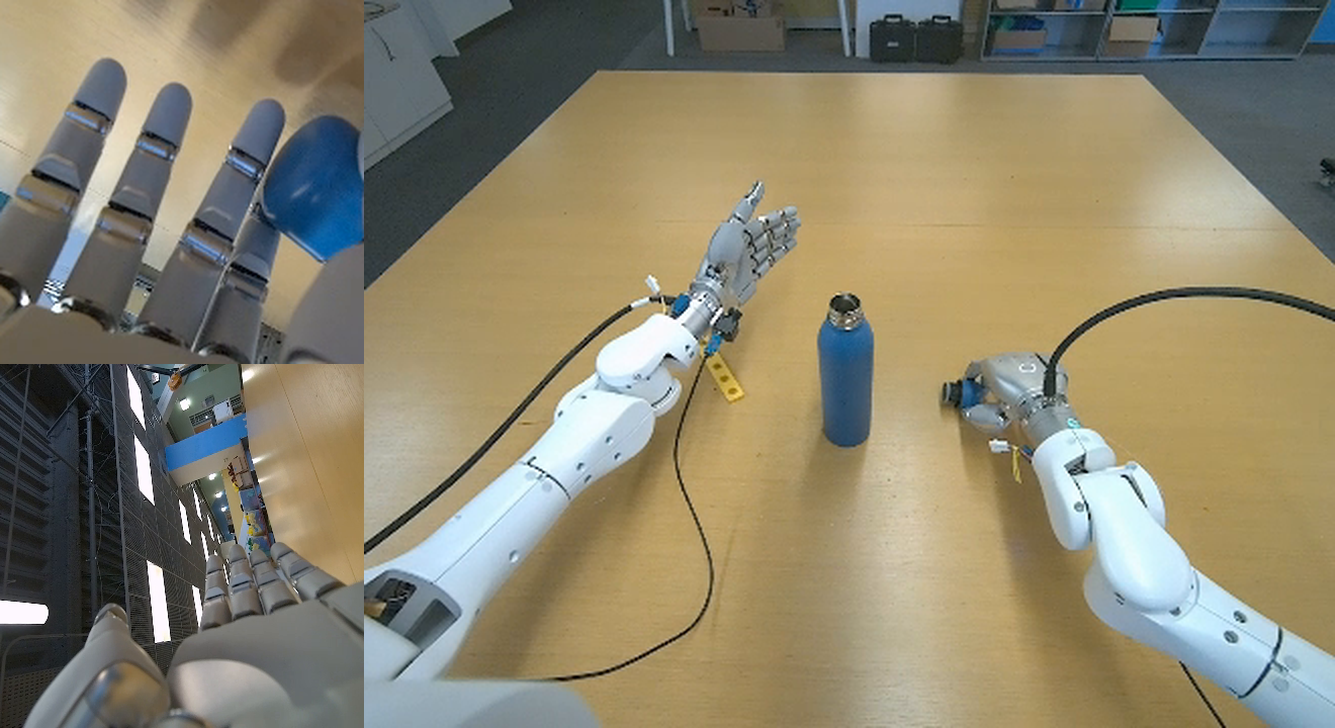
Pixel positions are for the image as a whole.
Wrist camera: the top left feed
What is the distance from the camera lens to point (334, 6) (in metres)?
0.134

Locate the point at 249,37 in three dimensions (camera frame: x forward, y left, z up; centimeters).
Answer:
(16.8, -2.7, 5.1)

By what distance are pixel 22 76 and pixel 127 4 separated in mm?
178

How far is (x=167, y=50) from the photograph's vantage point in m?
0.204

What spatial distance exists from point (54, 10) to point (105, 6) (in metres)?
0.040

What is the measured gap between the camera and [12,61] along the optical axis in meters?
0.320

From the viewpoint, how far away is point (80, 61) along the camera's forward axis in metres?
0.263

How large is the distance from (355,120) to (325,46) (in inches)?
1.60

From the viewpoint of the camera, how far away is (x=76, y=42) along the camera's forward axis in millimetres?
246

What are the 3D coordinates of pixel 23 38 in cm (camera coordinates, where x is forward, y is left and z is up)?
(27.8, 9.4, 7.8)

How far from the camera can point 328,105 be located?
0.585ft

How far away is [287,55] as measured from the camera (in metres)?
0.165

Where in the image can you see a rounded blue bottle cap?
[309,201]

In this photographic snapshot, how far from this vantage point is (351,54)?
147mm
